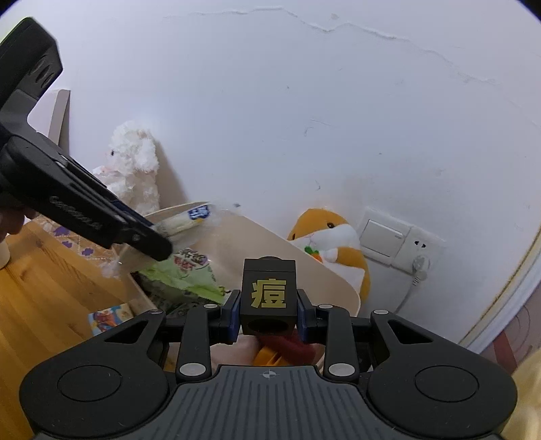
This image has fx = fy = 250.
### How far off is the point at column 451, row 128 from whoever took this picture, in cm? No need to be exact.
29 cm

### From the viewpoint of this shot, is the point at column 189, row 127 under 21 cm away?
no

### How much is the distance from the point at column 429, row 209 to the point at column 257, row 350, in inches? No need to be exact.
14 in

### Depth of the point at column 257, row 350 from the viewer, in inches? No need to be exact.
9 in

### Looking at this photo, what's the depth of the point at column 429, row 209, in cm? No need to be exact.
37 cm

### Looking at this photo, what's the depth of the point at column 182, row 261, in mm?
280 mm

